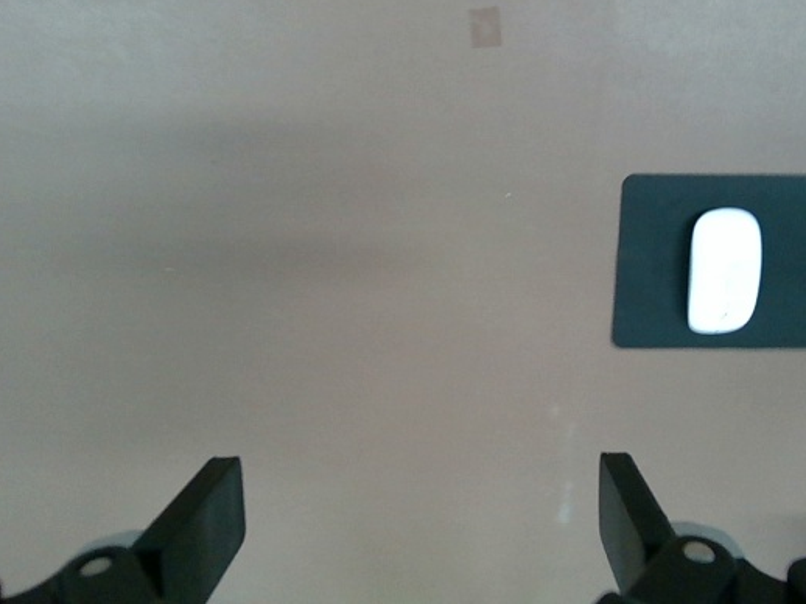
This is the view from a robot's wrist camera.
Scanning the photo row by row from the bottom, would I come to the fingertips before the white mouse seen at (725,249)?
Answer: yes
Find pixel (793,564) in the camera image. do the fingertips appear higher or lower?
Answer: higher
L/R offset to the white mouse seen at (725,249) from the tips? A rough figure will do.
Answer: right: 23 cm
